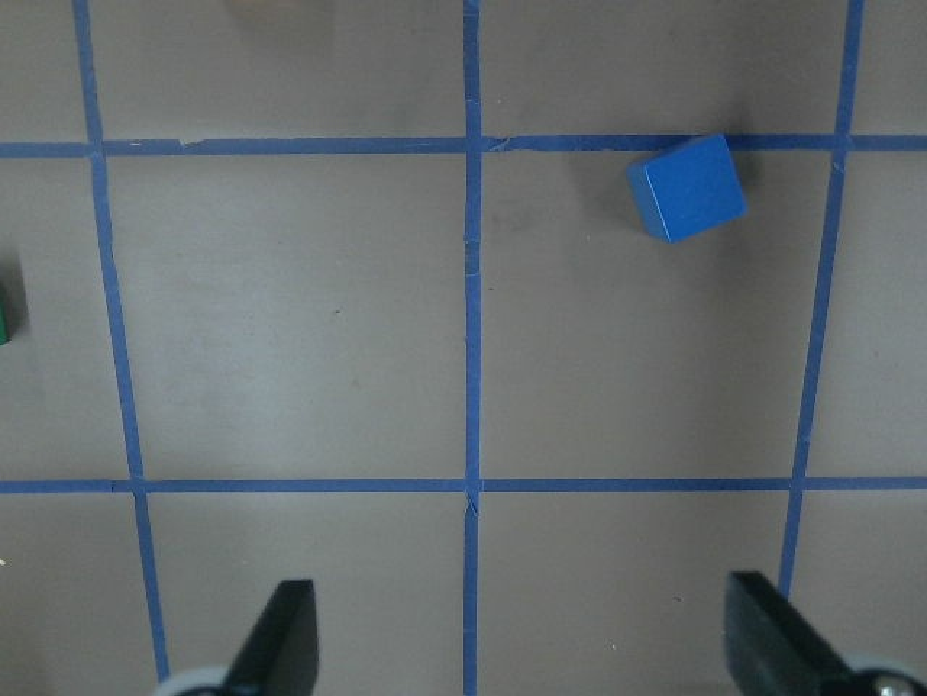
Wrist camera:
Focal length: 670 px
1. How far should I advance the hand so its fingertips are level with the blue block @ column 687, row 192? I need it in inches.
Around 9.7 in forward.
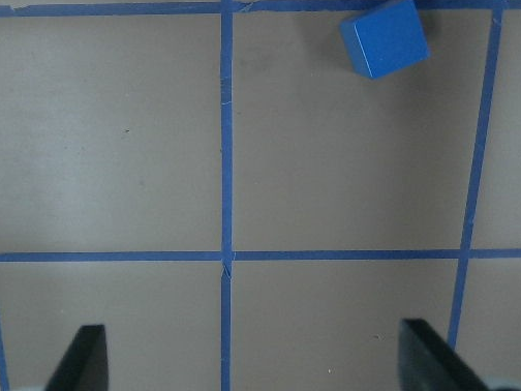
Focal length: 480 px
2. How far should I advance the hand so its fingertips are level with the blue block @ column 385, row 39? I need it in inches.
Around 9.2 in forward.
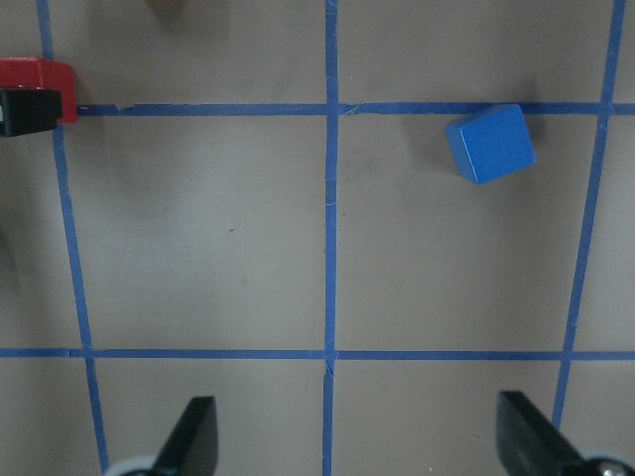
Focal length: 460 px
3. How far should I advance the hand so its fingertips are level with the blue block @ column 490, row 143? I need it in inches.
Around 8.4 in forward.
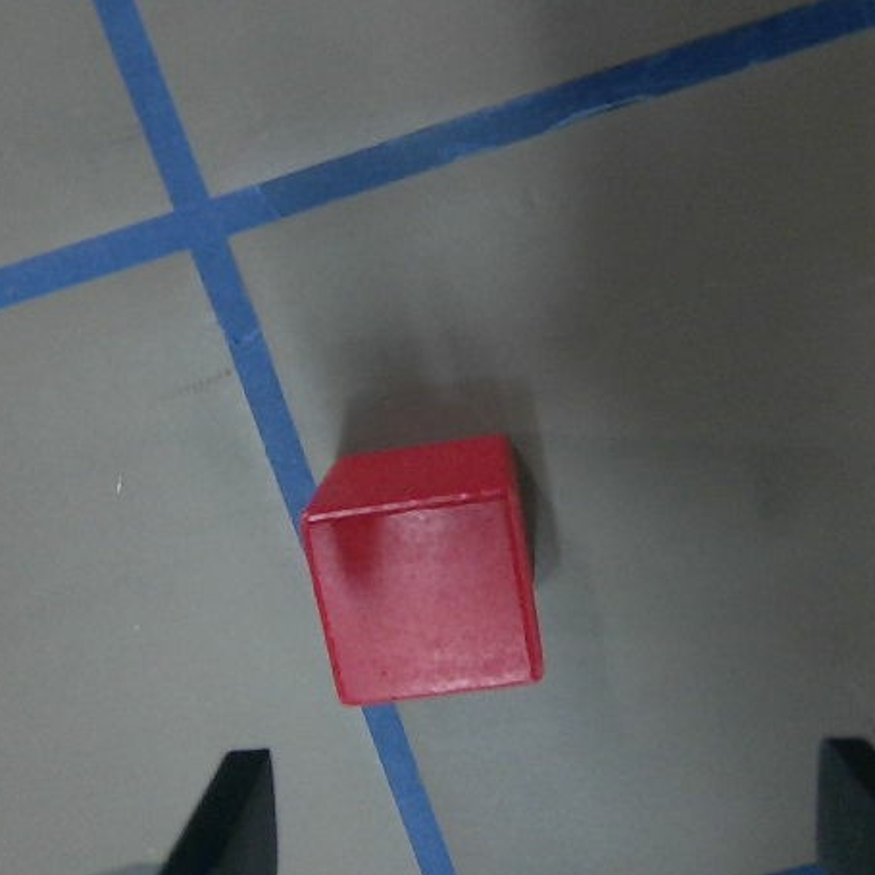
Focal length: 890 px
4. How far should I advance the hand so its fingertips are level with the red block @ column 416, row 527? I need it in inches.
Around 1.6 in forward.
